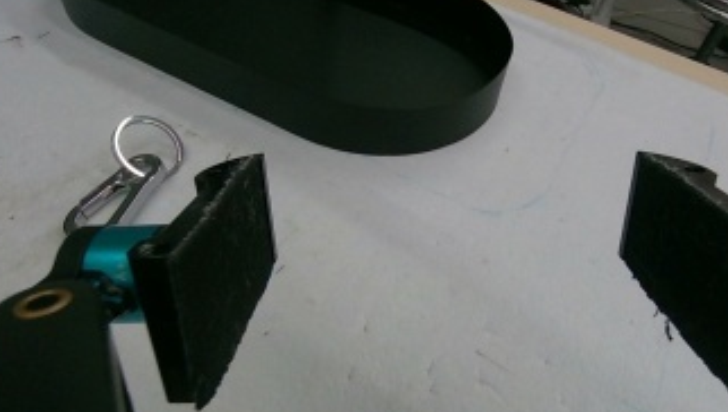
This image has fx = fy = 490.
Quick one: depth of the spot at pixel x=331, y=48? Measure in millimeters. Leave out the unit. 306
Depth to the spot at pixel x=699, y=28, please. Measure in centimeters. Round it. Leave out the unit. 167
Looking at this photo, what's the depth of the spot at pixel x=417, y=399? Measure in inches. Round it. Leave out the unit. 6
